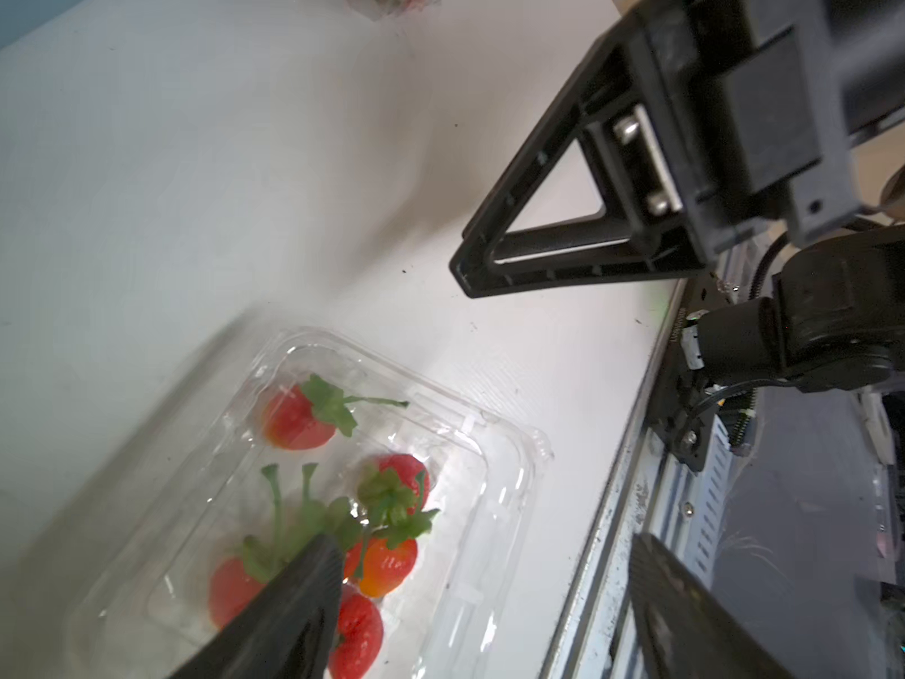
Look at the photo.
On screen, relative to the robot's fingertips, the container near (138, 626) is lower.
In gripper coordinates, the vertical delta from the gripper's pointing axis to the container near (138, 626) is 4.2 cm down.
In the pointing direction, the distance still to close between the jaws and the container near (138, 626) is 0.5 cm.
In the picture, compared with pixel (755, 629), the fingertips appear higher.
